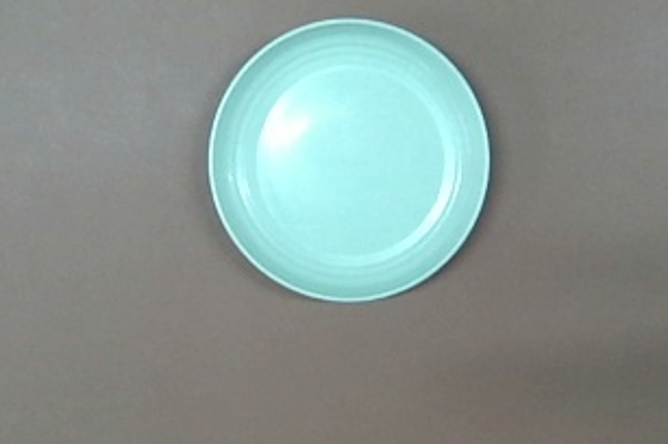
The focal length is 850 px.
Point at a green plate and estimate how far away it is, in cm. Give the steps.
Position in the image: (349, 159)
Edge pixels: (207, 161), (490, 161)
Size in pixels = 490 - 207 = 283 px
Real size ≈ 20.2 cm
Distance from the camera = focal length · real size / size in pixels = 850 · 20.2 / 283 = 60.7 cm
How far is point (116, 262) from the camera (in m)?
0.644
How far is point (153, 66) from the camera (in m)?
0.622
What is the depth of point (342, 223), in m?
0.627
